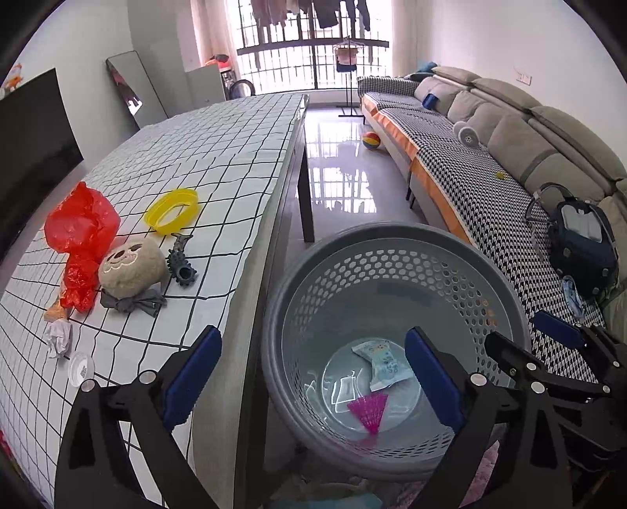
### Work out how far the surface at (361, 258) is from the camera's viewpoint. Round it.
29 cm

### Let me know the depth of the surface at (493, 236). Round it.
59 cm

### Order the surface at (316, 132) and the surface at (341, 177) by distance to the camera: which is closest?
The surface at (341, 177)

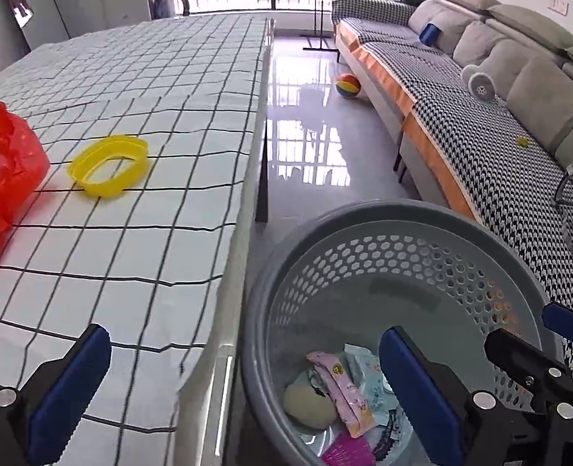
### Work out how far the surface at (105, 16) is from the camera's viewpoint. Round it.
168 cm

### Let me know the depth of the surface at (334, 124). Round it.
186 cm

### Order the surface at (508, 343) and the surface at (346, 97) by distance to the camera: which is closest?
The surface at (508, 343)

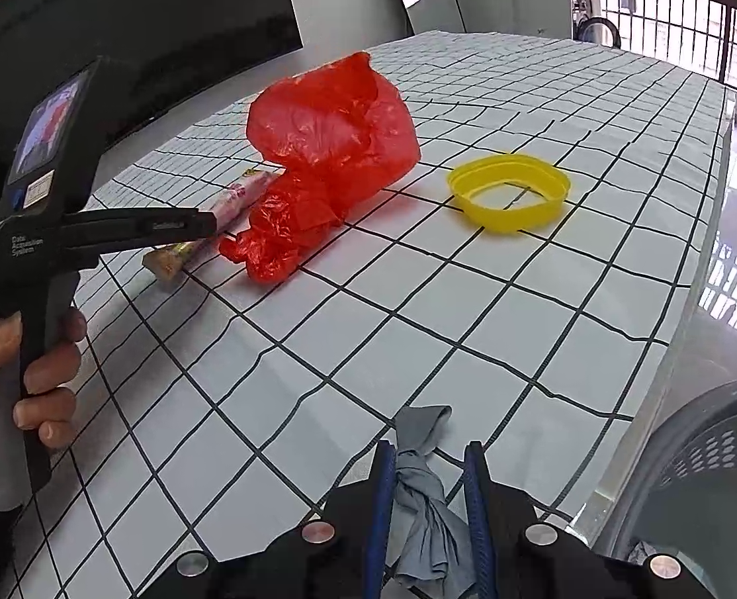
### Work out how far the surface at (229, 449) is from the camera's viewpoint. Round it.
17 cm

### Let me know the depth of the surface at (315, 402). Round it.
17 cm

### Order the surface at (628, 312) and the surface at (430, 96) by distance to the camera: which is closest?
The surface at (628, 312)

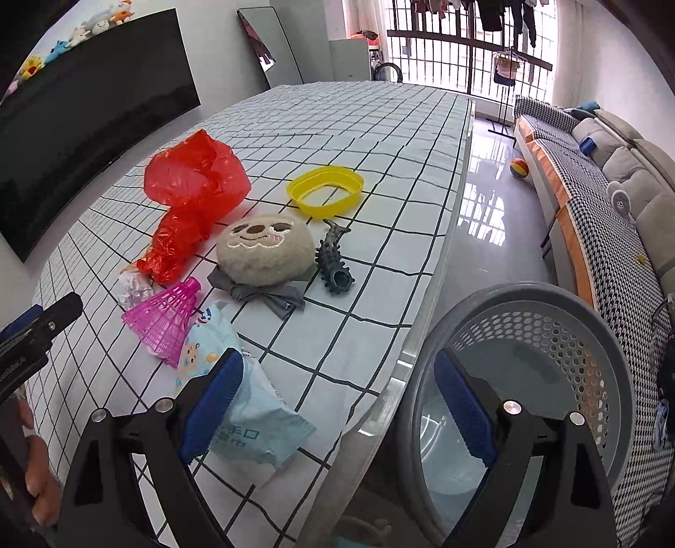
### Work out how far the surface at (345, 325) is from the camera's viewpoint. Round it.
17 cm

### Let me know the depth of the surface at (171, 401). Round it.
7 cm

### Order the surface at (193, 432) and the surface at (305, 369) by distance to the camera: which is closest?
The surface at (193, 432)

